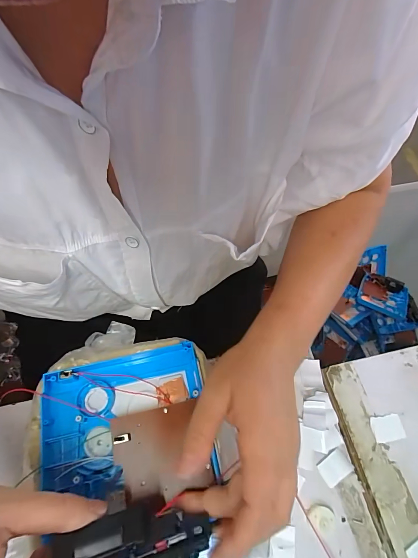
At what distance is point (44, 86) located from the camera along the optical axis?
17.0 cm

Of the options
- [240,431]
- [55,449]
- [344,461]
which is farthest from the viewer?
[344,461]

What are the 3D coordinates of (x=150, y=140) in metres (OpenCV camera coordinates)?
(-0.038, -0.090, 0.210)

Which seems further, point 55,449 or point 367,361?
point 367,361

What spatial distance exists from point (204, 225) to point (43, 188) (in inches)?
4.68

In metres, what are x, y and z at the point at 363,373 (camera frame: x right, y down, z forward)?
(0.148, 0.091, 0.296)

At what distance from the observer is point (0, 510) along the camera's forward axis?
6.19 inches

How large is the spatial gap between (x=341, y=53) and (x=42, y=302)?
0.952 ft

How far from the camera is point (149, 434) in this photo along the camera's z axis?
249 millimetres

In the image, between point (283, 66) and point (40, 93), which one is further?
point (283, 66)

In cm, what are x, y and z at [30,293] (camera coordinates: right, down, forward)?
(-14.8, 1.2, 26.0)

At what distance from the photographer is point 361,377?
0.294m

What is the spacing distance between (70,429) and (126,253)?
6.12 inches

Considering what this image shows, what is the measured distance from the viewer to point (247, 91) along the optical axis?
209 mm

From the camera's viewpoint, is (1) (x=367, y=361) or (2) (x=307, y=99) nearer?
(2) (x=307, y=99)

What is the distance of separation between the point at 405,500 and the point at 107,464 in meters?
0.245

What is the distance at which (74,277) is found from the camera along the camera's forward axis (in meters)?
0.272

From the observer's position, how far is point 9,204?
218 mm

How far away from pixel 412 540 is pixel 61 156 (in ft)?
1.252

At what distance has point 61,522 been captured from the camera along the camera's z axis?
0.169m

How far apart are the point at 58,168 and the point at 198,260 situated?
5.24 inches

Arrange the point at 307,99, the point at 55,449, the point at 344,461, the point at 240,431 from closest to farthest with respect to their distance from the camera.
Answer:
the point at 240,431 → the point at 307,99 → the point at 55,449 → the point at 344,461

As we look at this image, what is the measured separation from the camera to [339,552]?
9.44 inches
